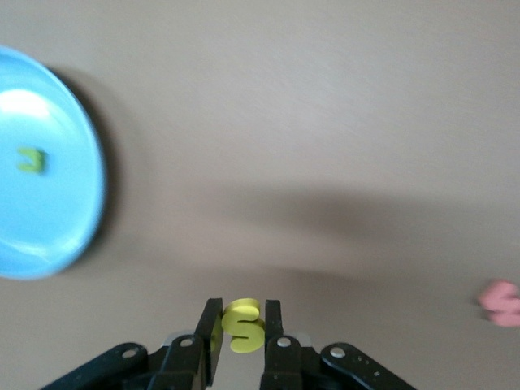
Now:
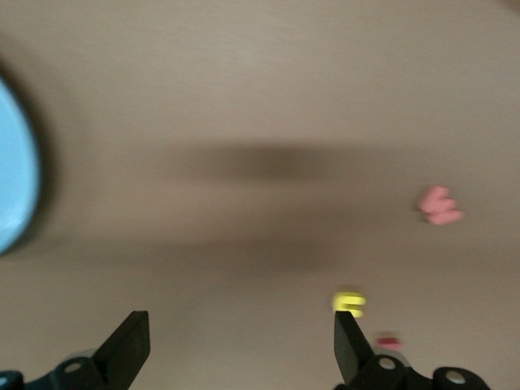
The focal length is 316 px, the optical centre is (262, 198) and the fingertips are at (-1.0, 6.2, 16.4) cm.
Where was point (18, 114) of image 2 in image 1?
[93, 135]
